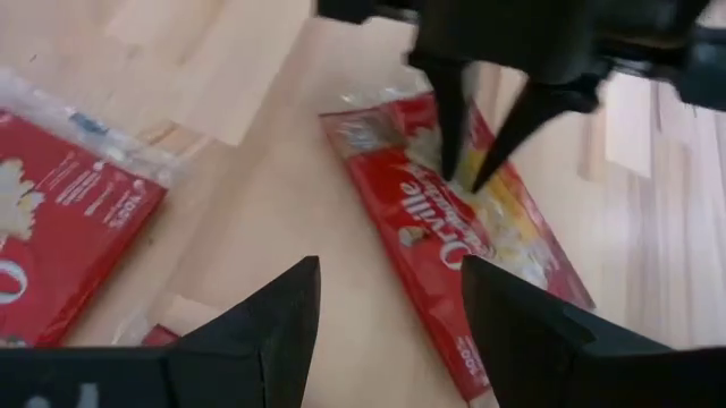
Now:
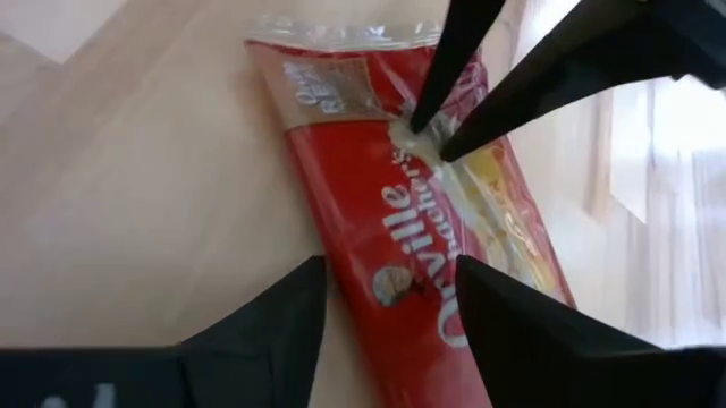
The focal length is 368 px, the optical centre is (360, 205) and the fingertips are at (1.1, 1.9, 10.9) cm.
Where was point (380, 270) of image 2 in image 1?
[402, 228]
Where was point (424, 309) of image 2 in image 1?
[432, 248]
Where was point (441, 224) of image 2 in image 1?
[442, 202]
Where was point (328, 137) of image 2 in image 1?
[367, 160]
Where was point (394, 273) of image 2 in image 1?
[411, 230]
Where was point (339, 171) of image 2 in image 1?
[377, 178]
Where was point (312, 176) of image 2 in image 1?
[363, 183]
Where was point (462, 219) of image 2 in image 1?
[457, 197]
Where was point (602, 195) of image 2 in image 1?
[598, 162]
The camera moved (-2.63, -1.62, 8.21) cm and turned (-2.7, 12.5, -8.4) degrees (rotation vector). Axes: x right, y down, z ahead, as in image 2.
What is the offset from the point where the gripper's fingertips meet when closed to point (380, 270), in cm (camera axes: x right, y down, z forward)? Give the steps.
Same point in image 1: (402, 228)
Lens distortion: small
Without the rotation = (402, 228) rotated by (2.7, -12.5, 8.4) degrees = (319, 211)
Shift in x = 319 - 380 = -61 px
Pixels from centre = 319 - 360 = -41 px
Depth = (focal length * move right - pixels from centre * move ahead) / shift = (368 * (-2.63) - (-41) * 8.21) / (-61) = (-967.84 - (-336.61)) / (-61) = -631.23 / (-61) = 10.3 cm
Right of the camera = (x - centre x) * depth / focal length = (380 - 360) * 10.3 / 368 = 0.6 cm
Down from the camera = (y - centre y) * depth / focal length = (270 - 205) * 10.3 / 368 = 1.8 cm
From the fingertips = (right, down, depth) - fingertips = (0.6, 1.8, 10.3) - (1.1, 1.9, 10.9) = (-0.5, -0.1, -0.6) cm
Between the fingers? yes
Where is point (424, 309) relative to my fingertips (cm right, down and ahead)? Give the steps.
Same point in image 1: (432, 248)
Lens distortion: small
Without the rotation = (432, 248) rotated by (2.7, -12.5, 8.4) degrees = (345, 234)
Shift in x = 345 - 424 = -79 px
Pixels from centre = 345 - 360 = -15 px
Depth = (focal length * move right - pixels from centre * move ahead) / shift = (368 * (-2.63) - (-15) * 8.21) / (-79) = (-967.84 - (-123.15)) / (-79) = -844.69 / (-79) = 10.7 cm
Right of the camera = (x - centre x) * depth / focal length = (424 - 360) * 10.7 / 368 = 1.9 cm
Down from the camera = (y - centre y) * depth / focal length = (309 - 205) * 10.7 / 368 = 3.0 cm
From the fingertips = (right, down, depth) - fingertips = (1.9, 3.0, 10.7) - (1.1, 1.9, 10.9) = (0.8, 1.1, -0.2) cm
Between the fingers? maybe
